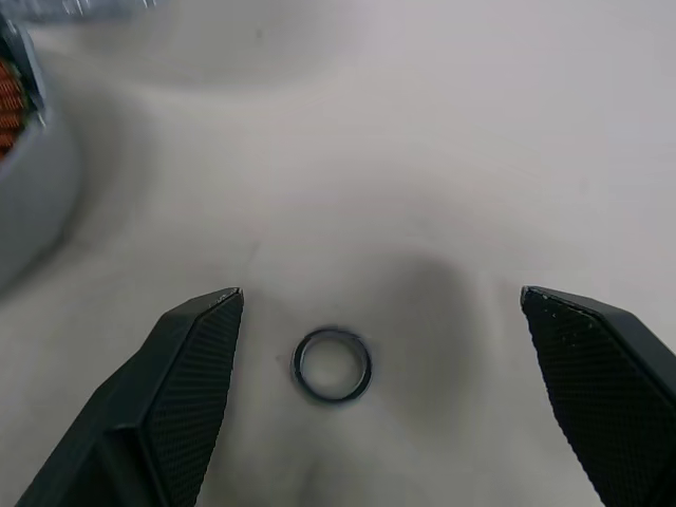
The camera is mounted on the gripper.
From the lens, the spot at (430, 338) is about 11 centimeters away.
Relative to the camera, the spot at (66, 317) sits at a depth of 10 centimeters.
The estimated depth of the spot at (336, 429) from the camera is 10 centimeters.
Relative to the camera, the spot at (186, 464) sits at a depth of 7 centimeters.
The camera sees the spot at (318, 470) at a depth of 9 centimeters.
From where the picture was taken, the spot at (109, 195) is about 11 centimeters away.
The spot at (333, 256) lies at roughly 11 centimeters from the camera.
